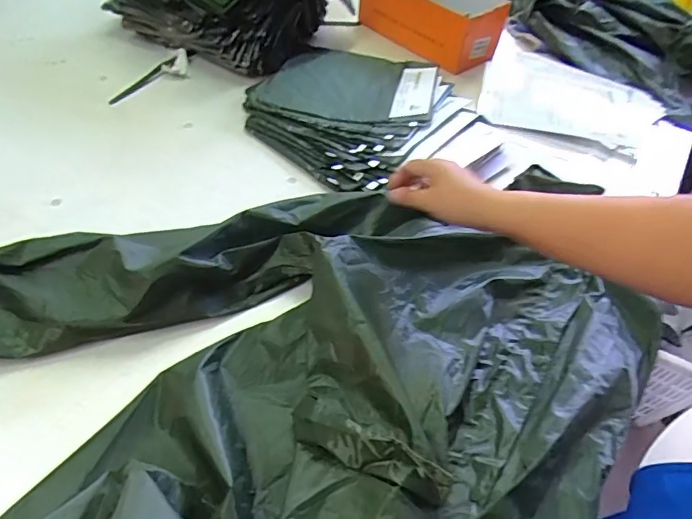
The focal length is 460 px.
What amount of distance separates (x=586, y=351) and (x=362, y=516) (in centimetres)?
31.1

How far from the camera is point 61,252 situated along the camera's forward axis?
0.507 meters

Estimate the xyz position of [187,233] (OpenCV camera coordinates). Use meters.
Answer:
(-0.210, -0.034, 0.606)

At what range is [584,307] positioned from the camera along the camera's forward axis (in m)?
0.568

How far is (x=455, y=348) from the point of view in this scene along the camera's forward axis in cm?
51.3

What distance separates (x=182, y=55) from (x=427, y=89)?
47.7 centimetres

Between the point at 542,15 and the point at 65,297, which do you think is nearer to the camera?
the point at 65,297

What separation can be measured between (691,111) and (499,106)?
0.460m

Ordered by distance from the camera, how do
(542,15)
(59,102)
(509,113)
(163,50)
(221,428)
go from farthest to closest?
(542,15)
(509,113)
(163,50)
(59,102)
(221,428)

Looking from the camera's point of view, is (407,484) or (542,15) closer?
(407,484)

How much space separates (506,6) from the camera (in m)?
1.147

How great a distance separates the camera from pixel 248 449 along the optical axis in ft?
1.462

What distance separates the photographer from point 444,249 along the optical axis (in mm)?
596

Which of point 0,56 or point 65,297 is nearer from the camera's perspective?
point 65,297

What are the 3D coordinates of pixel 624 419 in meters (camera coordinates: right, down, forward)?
(0.297, 0.171, 0.489)

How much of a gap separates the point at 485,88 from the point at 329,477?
0.929m

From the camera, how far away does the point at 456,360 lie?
498mm

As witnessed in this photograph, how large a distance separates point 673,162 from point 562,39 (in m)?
0.431

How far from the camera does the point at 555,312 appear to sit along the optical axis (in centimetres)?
57.6

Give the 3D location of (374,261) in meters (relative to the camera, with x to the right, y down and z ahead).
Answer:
(0.034, 0.002, 0.549)

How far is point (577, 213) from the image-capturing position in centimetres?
43.1

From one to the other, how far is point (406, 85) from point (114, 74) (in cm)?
54.6

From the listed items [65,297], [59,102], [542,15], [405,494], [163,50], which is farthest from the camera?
[542,15]
